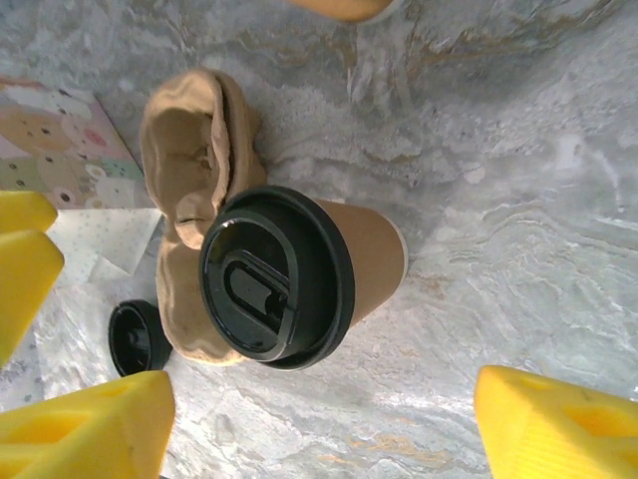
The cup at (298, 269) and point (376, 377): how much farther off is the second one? 113 millimeters.
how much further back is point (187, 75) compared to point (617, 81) 96 millimeters.
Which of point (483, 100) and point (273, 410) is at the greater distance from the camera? Point (273, 410).
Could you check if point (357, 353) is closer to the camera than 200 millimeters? No.
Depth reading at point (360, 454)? 281 millimeters.
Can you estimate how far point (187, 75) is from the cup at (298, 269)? 194 millimeters.
